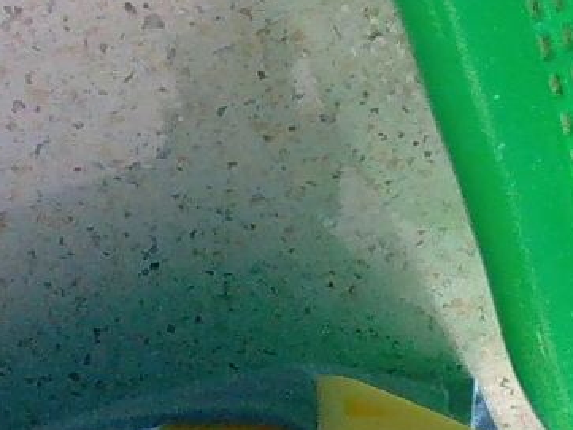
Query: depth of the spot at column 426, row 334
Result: Approximately 19.4 centimetres.
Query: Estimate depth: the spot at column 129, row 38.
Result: That's 16.4 centimetres.
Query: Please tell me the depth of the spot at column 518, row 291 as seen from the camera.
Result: 8.5 centimetres.
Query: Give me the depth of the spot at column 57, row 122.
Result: Depth: 16.9 centimetres.
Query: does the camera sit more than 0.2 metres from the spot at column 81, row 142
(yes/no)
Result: no
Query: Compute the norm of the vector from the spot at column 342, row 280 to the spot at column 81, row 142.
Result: Roughly 8.4 centimetres in a straight line.
